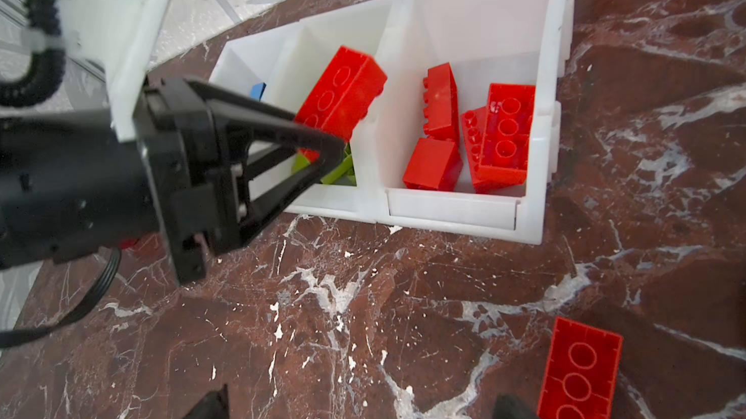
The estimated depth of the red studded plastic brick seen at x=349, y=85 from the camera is 197 millimetres.
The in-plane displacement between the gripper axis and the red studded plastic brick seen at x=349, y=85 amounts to 1 millimetre left and 60 millimetres up.
